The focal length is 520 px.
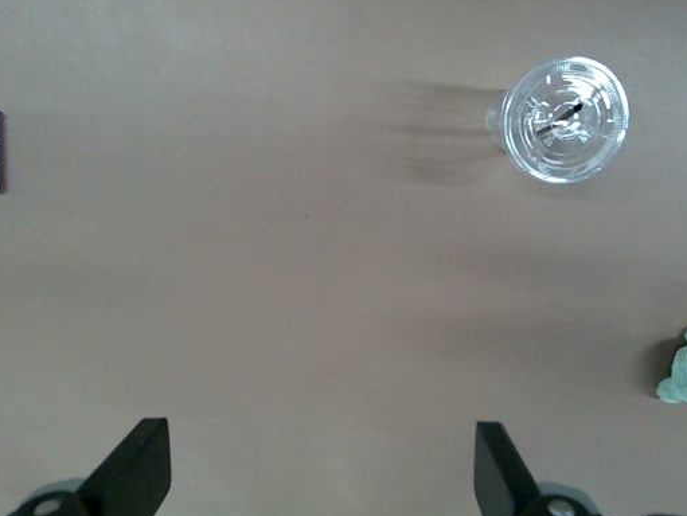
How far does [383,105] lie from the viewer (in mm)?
538

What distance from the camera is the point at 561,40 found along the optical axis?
51.6 centimetres

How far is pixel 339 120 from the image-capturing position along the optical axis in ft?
1.783

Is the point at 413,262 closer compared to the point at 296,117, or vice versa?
the point at 296,117

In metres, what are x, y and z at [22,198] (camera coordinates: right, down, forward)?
(-0.351, -0.066, 0.575)

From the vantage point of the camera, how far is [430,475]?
65.2cm

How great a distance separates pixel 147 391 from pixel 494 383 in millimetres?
415

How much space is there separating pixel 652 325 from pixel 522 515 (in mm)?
584

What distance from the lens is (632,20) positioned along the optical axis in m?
0.508

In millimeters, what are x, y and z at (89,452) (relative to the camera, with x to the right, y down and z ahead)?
(-315, 241, 657)

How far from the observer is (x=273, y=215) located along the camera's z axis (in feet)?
1.878

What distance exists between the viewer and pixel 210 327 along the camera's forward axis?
1.998 ft

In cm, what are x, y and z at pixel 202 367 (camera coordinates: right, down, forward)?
(-16.6, 12.9, 62.3)

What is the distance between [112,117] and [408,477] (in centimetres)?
54.3

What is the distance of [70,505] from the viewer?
0.109 meters

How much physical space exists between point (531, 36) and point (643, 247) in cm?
26.4

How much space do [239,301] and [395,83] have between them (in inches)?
11.61

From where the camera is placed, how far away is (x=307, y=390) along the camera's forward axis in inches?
24.65

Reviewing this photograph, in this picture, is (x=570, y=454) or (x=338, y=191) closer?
(x=338, y=191)

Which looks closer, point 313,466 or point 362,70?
point 362,70

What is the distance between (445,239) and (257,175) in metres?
0.217
